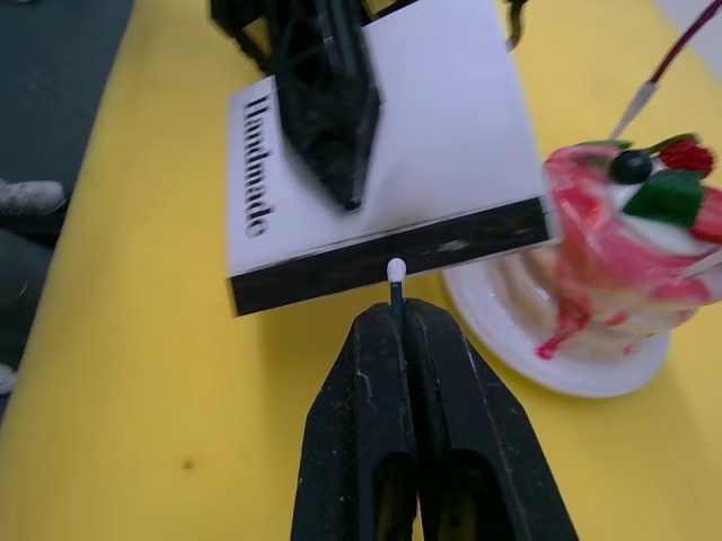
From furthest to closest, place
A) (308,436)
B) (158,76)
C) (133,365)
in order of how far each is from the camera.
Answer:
(158,76) > (133,365) > (308,436)

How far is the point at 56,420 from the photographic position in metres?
0.14

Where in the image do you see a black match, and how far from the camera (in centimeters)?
(395, 291), 9.7 centimeters

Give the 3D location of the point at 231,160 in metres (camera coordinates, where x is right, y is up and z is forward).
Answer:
(-0.042, 0.035, 0.142)

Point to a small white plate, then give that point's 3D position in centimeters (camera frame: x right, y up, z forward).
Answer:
(587, 366), at (10.1, -4.3, 19.7)

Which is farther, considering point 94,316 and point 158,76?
point 158,76

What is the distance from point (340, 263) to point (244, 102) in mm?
75

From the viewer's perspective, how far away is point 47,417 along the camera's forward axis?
5.69 inches

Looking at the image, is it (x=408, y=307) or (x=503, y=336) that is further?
(x=503, y=336)

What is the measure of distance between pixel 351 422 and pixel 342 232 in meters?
0.07

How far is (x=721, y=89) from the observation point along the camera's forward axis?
15.85 inches

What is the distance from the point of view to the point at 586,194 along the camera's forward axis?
17.2cm

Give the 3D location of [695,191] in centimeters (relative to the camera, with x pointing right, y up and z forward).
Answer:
(11.8, 2.8, 15.4)

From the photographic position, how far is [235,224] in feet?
0.43

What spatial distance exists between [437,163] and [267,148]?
52 mm

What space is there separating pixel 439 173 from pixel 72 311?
14.2cm

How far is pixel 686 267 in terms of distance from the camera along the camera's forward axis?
161mm

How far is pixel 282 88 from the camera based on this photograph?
12.7cm

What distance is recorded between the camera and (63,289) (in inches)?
6.58
